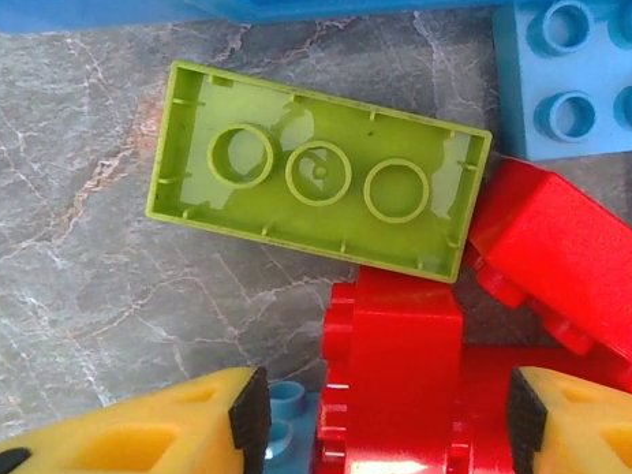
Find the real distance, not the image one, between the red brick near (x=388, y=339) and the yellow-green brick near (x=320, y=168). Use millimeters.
37
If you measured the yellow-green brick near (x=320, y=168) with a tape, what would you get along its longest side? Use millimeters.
64
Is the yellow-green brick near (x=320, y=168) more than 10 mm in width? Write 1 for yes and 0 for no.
1
